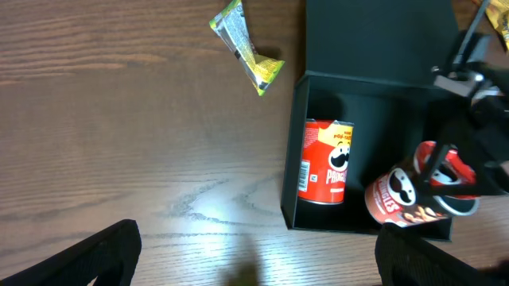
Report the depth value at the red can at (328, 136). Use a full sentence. The camera is separated from the red can at (328, 136) by 0.306 metres.
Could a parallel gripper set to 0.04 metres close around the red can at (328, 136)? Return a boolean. False
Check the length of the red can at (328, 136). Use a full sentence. The longest side of the red can at (328, 136) is approximately 0.100 metres.
